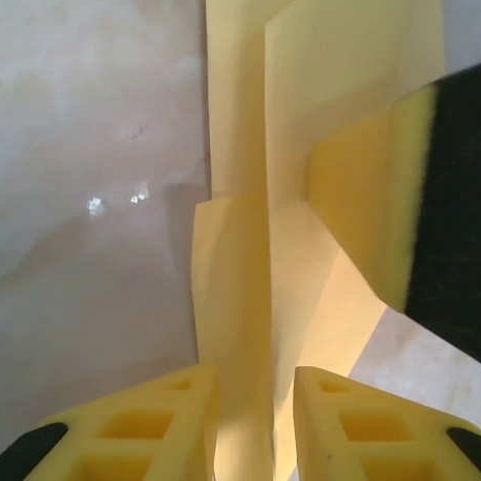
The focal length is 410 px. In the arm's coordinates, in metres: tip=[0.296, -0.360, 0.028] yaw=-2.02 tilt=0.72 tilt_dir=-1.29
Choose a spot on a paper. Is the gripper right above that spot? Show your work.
Paper: pixel (336, 52)
Going straight down, the gripper lands at: (234, 371)
Gap right in the picture ≈ 0.032 m
Gap up in the picture ≈ 0.088 m
Picture right, in the arm's axes = (cos(yaw), sin(yaw)) = (cos(-2.02), sin(-2.02)) = (-0.434, -0.901)
Picture up, in the arm's axes = (-sin(yaw), cos(yaw)) = (0.901, -0.434)
Move = gap right × picture right + gap up × picture up = 0.032 × (-0.434, -0.901) + 0.088 × (0.901, -0.434) = (0.065, -0.067) m
New position = tip + move = (0.296, -0.360) + (0.065, -0.067) = (0.361, -0.427) m
Length of the move = √(0.065² + (-0.067)²) = 0.093 m
Lined up (within 0.02 m)? 0.093 ≥ 0.02, so no
